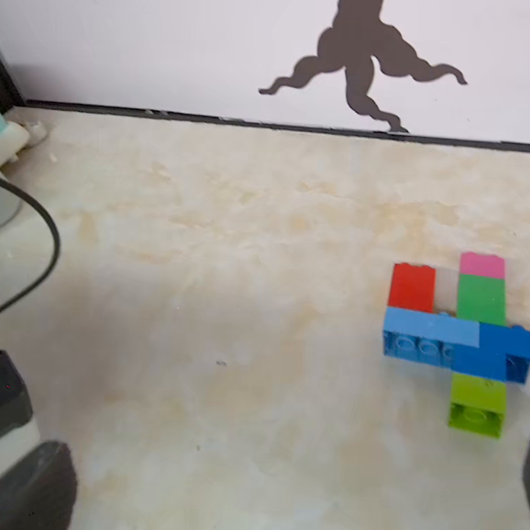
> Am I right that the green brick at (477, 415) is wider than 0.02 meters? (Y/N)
Y
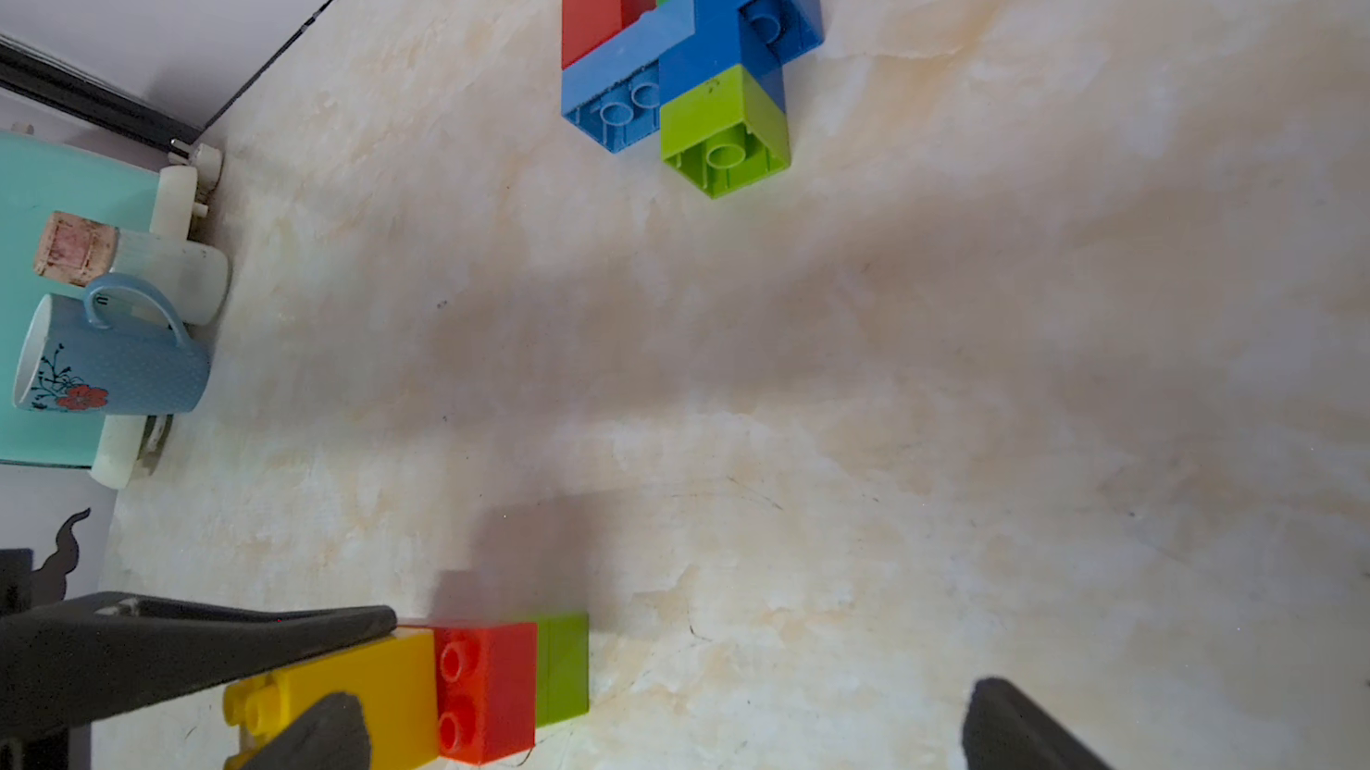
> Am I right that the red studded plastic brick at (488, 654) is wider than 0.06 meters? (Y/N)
N
